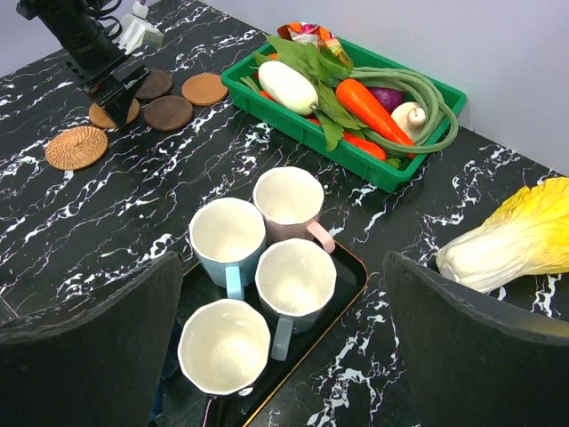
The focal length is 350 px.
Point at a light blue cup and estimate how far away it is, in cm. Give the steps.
Location: (228, 235)
Opposite edges: (189, 232), (259, 257)
Size in pixels = sqrt((259 - 189)^2 + (257 - 232)^2) = 74 px
Physical size: about 8.0 cm
Distance = focal length * physical size / size in pixels = 350 * 8.0 / 74 = 37.8 cm
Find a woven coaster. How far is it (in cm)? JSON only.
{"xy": [77, 147], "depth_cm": 58.5}
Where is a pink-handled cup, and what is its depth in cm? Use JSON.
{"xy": [287, 193], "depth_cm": 44.0}
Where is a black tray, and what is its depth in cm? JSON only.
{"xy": [184, 400], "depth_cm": 38.8}
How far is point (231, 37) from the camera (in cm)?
78.5
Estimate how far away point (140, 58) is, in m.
0.735
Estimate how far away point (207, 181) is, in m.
0.561
